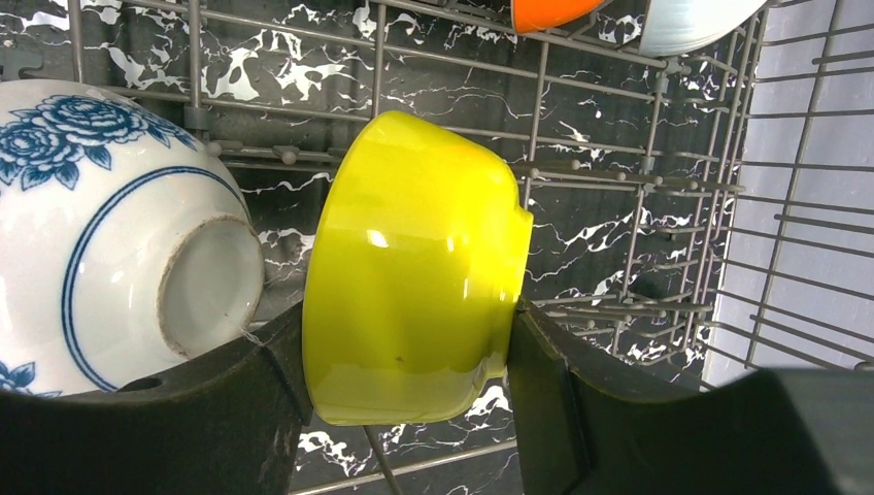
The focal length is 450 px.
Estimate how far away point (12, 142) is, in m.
0.112
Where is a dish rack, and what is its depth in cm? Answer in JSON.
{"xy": [563, 159], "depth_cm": 35.2}
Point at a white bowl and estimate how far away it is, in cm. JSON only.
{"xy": [132, 263], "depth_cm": 11.9}
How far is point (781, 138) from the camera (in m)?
0.426
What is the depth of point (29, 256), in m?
0.107
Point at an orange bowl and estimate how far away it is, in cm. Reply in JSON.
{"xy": [529, 23], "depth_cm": 22.4}
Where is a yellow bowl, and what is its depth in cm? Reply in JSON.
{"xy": [423, 236], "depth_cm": 11.3}
